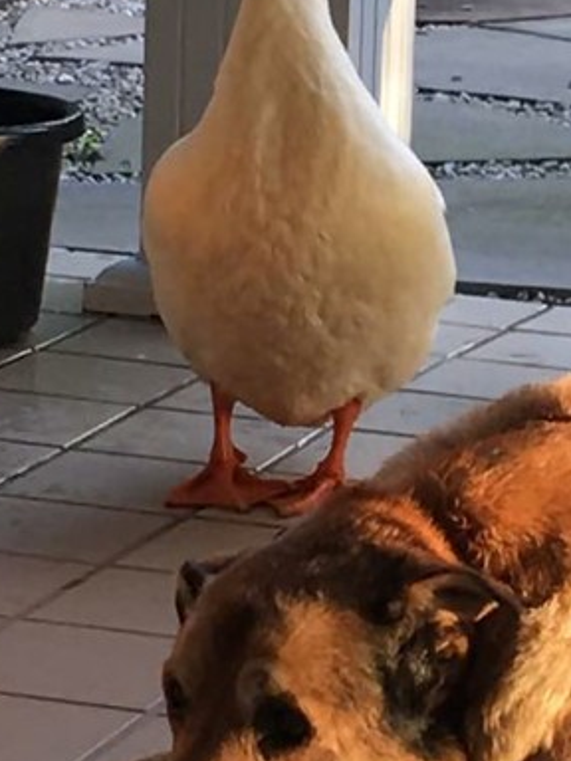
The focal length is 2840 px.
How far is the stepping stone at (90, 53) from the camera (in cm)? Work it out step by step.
Edge pixels: (38, 51), (143, 51)
Actual span ≈ 28.7 cm
Span in pixels = 143 - 38 = 105 px
Distance from the camera = focal length × actual span / span in pixels = 2840 × 28.7 / 105 = 776.3 cm
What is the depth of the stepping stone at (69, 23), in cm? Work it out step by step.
Edge pixels: (13, 27), (144, 21)
Actual span ≈ 37.4 cm
Span in pixels = √((144 - 13)² + (27 - 21)²) = 131 px
Distance from the camera = focal length × actual span / span in pixels = 2840 × 37.4 / 131 = 810.8 cm
